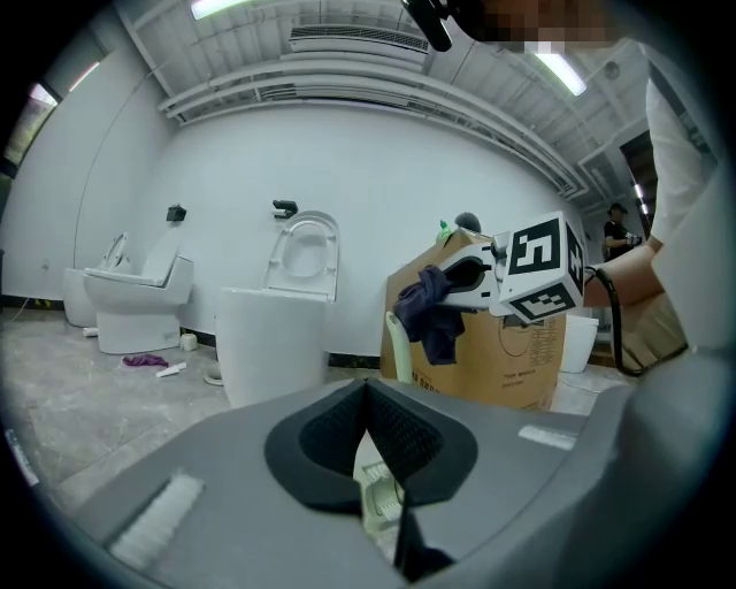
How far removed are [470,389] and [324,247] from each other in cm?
90.7

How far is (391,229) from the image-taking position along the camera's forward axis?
1245 millimetres

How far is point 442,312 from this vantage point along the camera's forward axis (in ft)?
0.83

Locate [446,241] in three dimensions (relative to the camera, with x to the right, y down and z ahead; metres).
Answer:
(0.231, -0.152, 0.471)

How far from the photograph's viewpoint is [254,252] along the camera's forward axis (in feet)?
3.65

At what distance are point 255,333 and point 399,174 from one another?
154.8cm

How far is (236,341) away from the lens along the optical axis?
34.8 centimetres

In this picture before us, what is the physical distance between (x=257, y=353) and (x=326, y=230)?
2.432ft

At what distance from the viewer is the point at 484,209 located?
1.39 m

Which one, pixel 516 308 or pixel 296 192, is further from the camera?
pixel 296 192

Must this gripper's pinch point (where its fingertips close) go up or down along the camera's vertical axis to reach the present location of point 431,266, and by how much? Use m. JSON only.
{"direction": "up", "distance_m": 0.093}

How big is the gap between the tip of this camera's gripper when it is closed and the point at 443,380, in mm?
409

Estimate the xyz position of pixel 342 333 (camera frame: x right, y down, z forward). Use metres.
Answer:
(-0.172, 0.270, 1.142)

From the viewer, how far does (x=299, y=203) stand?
1.18 metres

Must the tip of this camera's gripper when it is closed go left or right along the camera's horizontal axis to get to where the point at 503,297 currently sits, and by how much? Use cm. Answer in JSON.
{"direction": "right", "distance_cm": 11.5}

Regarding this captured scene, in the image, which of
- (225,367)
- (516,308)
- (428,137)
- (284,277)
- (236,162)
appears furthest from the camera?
(428,137)

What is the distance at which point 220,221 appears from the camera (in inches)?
42.70

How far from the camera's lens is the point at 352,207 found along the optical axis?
1.22 meters

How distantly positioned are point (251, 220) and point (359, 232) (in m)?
0.84

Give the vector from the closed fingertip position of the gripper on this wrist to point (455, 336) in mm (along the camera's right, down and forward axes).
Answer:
(130, 15, 141)

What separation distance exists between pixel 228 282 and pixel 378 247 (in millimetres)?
1136

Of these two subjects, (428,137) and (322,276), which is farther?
(428,137)

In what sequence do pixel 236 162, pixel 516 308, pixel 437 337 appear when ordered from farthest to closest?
pixel 236 162, pixel 437 337, pixel 516 308

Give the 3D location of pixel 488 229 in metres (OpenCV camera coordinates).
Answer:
(1.121, -0.592, 1.375)

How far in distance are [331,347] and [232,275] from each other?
35.15 inches

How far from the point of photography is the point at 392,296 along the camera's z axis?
3.313 ft

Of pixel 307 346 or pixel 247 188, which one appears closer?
pixel 307 346
